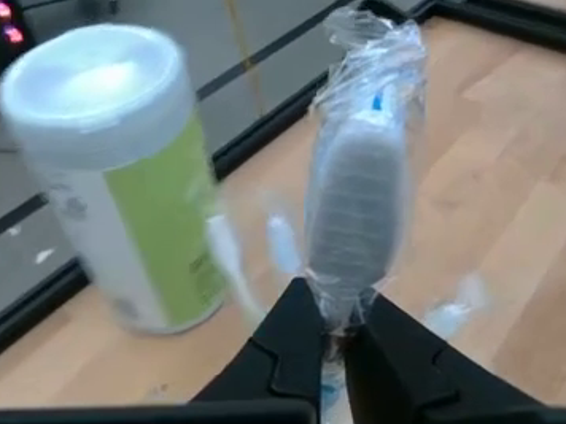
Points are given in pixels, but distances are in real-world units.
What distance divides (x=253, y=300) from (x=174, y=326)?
0.07m

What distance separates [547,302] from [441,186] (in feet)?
0.48

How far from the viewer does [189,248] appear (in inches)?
13.91

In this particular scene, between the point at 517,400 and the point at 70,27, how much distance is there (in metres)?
2.90

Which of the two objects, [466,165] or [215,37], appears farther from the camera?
[215,37]

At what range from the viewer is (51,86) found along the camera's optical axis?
0.28m

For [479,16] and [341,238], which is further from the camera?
[479,16]

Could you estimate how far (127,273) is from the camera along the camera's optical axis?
1.144 ft

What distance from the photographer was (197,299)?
0.39 meters

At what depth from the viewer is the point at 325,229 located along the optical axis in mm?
83

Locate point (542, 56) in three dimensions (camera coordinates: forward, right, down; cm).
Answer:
(63.9, 32.5, -19.5)

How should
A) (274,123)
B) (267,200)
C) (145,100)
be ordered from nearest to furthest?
(145,100) → (267,200) → (274,123)

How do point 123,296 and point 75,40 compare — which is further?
point 123,296

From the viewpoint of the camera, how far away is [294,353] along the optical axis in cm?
7.2

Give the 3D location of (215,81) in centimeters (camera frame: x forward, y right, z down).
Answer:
(218.1, -28.7, -55.3)

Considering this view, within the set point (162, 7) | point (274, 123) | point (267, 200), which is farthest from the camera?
point (162, 7)

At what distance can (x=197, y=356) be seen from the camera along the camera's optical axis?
0.40 meters

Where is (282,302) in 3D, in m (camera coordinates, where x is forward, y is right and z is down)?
(0.094, 0.000, 0.017)

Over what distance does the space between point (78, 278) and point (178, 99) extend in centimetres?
22.7

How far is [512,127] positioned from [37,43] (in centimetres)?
249.2

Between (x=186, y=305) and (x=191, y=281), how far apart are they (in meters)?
0.03

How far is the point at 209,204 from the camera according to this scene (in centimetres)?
35.6

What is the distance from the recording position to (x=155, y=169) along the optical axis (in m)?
0.29
